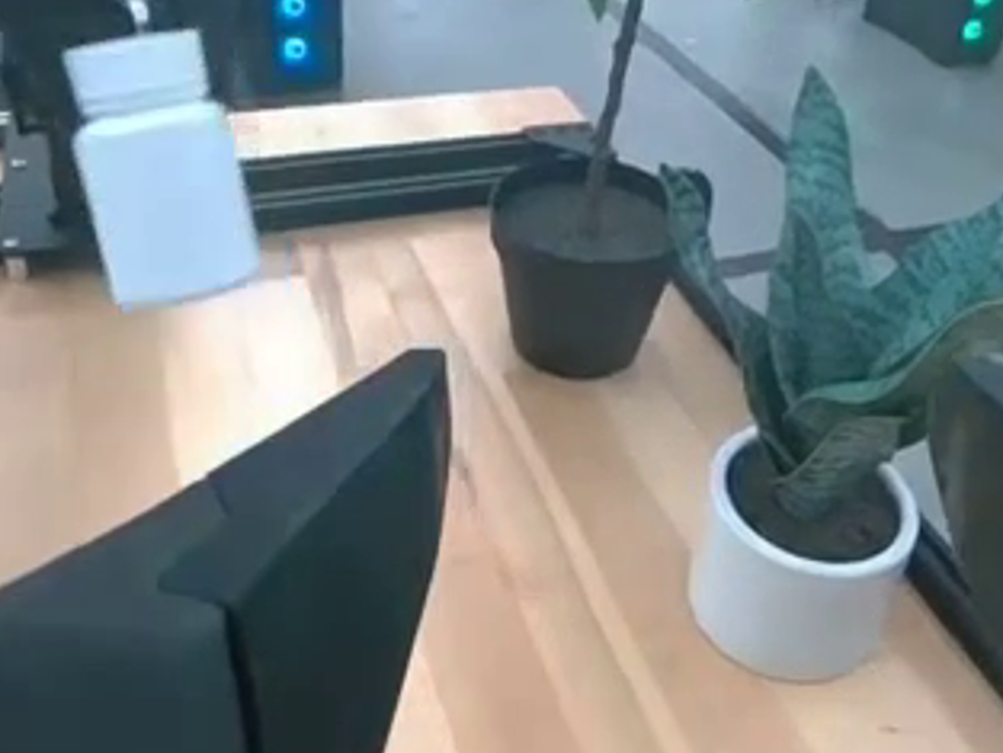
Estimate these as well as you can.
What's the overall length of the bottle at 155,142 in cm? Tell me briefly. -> Taking its longest dimension, the bottle at 155,142 measures about 6.9 centimetres.
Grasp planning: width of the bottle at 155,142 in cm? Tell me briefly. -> To grasp the bottle at 155,142, the gripper must open about 3.8 centimetres.
